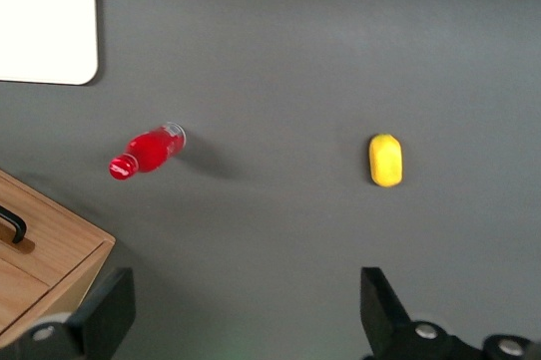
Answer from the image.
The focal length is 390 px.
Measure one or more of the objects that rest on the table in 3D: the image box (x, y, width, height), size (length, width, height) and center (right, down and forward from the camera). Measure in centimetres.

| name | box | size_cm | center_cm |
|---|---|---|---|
| red bottle | [109, 123, 77, 57] | [4.5, 4.3, 18.6] | [-15.8, -4.6, 52.8] |
| yellow capsule-shaped object | [368, 134, 34, 53] | [7.8, 4.4, 4.9] | [17.2, -3.2, 58.8] |

